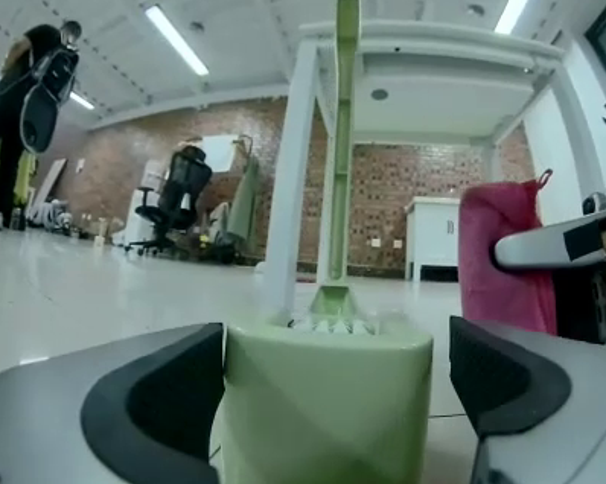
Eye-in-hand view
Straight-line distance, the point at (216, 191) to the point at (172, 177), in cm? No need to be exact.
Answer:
The real-world distance between the point at (216, 191) and the point at (172, 177) is approximately 96 centimetres.
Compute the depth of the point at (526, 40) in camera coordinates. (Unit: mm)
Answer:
The camera sees the point at (526, 40) at a depth of 299 millimetres.
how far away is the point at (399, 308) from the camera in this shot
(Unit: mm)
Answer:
Along the camera's viewing axis, the point at (399, 308) is 707 millimetres out.
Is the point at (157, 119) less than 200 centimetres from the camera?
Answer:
No
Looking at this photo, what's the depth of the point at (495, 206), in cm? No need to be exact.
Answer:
From the lens, the point at (495, 206) is about 13 centimetres away.
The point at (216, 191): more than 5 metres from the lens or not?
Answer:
No
